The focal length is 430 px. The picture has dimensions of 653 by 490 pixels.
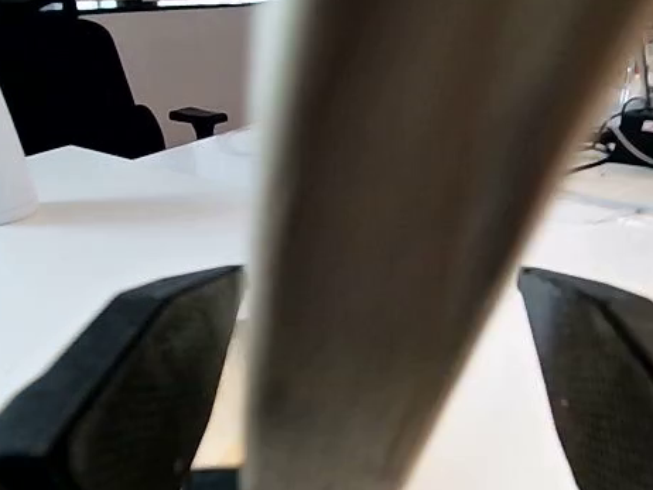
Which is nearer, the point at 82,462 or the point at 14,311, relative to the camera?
the point at 82,462

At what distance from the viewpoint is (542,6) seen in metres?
0.059

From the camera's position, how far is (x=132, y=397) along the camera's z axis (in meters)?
0.062

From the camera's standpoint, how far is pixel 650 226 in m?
0.443

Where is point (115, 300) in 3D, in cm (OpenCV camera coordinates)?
(-3.3, 0.9, 7.2)

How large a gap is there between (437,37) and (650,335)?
2.07 inches

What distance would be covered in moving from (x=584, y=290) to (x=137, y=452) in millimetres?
74

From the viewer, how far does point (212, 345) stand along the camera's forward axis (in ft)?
0.268

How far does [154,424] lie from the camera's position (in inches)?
2.60

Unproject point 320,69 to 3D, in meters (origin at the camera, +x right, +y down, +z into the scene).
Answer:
(-0.001, -0.025, 0.063)

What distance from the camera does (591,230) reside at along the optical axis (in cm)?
44.4

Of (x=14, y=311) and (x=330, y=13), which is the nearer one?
(x=330, y=13)

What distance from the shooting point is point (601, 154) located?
2.084ft

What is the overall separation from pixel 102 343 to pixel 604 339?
7.4cm

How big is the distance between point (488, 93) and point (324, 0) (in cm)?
2.7

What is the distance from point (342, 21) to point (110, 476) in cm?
6.8

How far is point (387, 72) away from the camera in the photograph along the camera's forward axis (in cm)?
6.2

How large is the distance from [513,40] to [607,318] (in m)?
0.044

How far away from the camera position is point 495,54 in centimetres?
6.2

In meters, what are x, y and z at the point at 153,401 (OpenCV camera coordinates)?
(-0.025, 0.023, 0.066)
